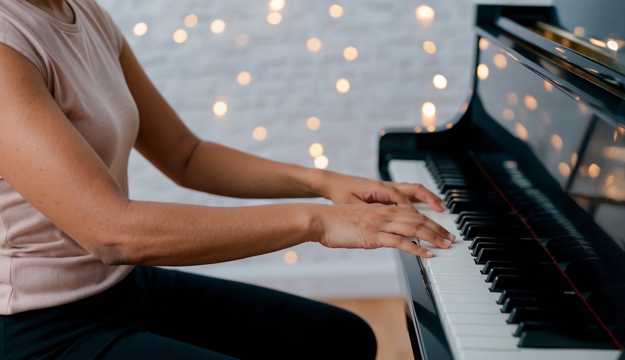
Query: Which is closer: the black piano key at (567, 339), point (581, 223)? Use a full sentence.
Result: Of point (581, 223) and the black piano key at (567, 339), the one nearer the lens is the black piano key at (567, 339).
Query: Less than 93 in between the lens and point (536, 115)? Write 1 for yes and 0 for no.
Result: 1
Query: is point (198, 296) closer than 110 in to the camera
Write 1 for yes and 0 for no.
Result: 1
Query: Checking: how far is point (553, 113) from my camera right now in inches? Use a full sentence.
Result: The camera is separated from point (553, 113) by 41.8 in.
